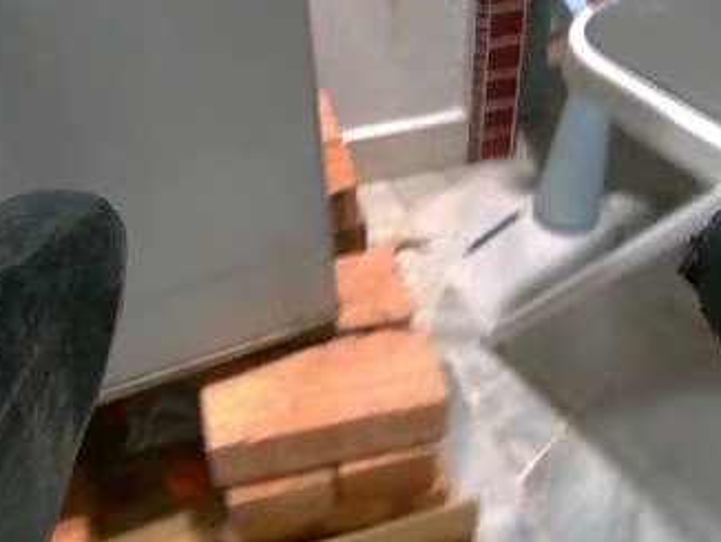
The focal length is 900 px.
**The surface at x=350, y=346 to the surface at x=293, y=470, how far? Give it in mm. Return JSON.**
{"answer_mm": 118}

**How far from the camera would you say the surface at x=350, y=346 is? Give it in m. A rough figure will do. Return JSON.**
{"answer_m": 0.81}

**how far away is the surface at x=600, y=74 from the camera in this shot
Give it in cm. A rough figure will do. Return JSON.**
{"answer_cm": 73}

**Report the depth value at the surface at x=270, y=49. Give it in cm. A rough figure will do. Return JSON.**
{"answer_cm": 58}

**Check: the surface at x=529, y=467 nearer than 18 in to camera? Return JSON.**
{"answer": false}

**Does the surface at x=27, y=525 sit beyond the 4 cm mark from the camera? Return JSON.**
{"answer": true}

